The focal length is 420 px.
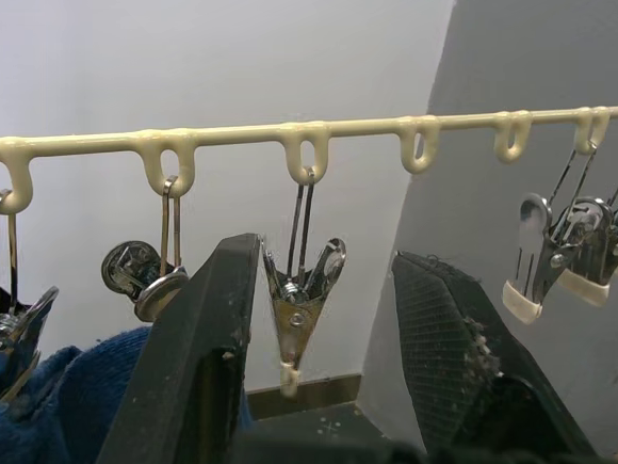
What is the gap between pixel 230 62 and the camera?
1.717 ft

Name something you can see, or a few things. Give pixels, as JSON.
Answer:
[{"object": "free metal clip", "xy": [301, 297]}, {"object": "blue fabric", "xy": [30, 402]}]

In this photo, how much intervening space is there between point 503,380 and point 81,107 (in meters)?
0.527

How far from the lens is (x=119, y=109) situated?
48.8cm

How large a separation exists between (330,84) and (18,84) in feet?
1.244

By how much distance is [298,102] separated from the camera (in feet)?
1.908

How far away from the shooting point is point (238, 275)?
0.079 m

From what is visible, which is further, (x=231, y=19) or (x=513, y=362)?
(x=231, y=19)

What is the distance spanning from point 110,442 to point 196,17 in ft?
1.754

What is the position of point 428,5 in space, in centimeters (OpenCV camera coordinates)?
(18.1, -34.2, 63.7)

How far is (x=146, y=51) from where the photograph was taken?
0.482m

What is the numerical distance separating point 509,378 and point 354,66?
59.7 cm

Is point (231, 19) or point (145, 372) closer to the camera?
point (145, 372)

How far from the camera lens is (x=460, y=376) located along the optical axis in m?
0.069

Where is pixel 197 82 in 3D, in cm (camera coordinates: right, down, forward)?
(-13.7, -18.4, 51.5)

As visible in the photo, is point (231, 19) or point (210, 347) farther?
point (231, 19)

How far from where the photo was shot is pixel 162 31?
0.483 meters

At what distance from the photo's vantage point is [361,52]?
59.9cm
